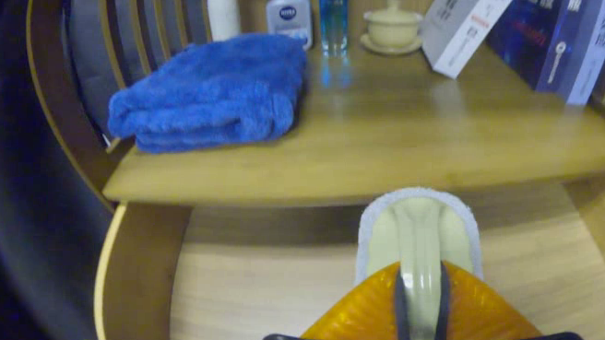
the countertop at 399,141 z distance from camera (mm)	240
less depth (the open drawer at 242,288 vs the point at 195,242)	open drawer at 242,288
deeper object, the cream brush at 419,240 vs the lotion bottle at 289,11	lotion bottle
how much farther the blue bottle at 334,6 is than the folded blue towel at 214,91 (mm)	105
